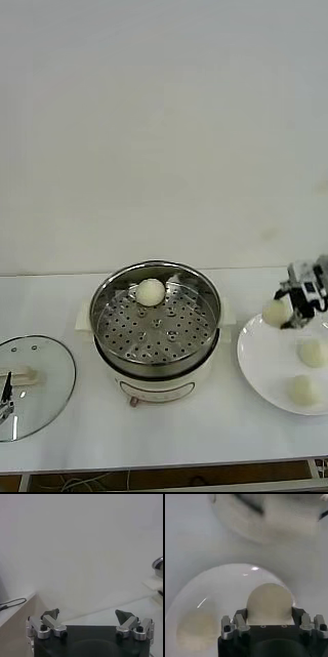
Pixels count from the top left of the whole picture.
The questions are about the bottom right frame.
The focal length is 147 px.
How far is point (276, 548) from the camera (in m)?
0.400
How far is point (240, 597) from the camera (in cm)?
35.5
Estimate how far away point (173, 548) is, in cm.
32.3
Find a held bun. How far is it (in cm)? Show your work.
Pixel: (269, 603)
Opposite edges: (246, 604), (292, 604)
Size in the image = 292 − 246 = 46 px
Physical size ≈ 6.9 cm
Depth = focal length × physical size / size in the image = 147 × 6.9 / 46 = 22.1 cm
